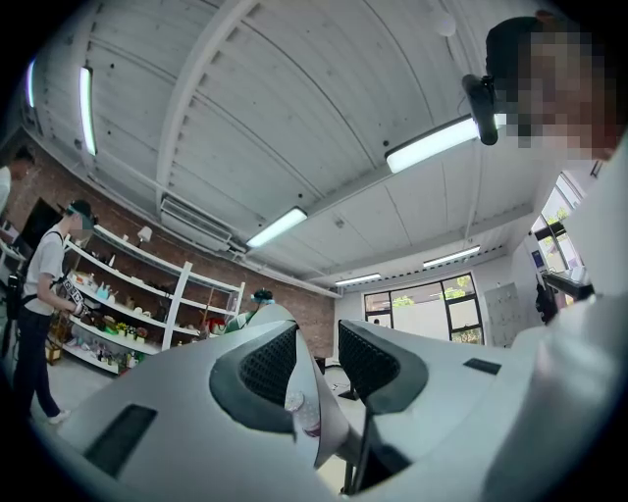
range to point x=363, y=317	452.2 centimeters
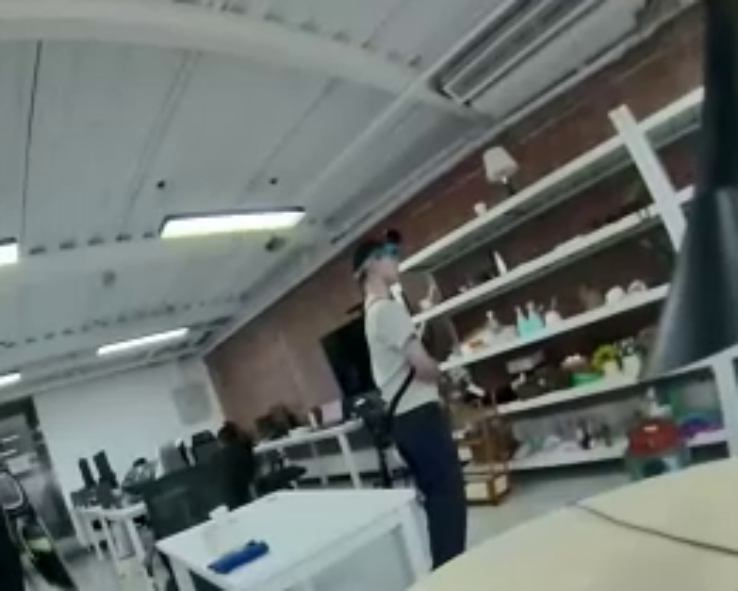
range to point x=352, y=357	435.6 centimeters
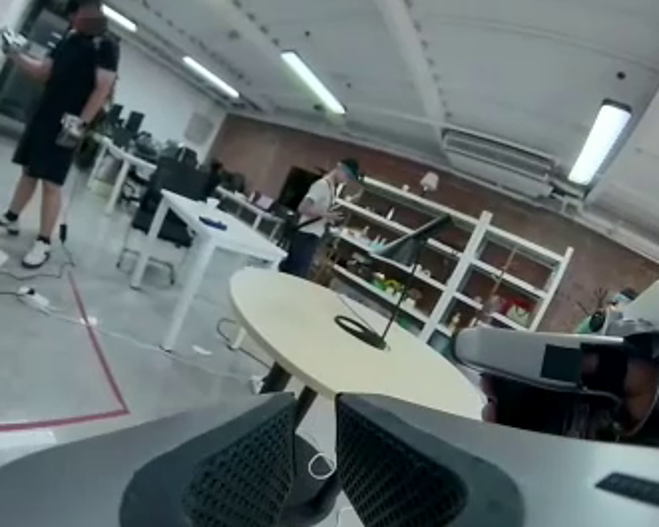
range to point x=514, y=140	293.8 centimeters
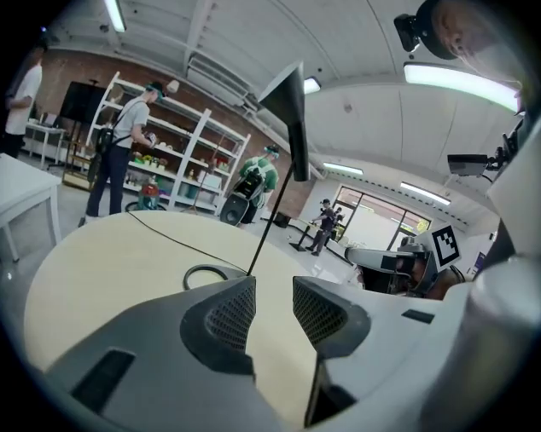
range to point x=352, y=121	173.8 centimeters
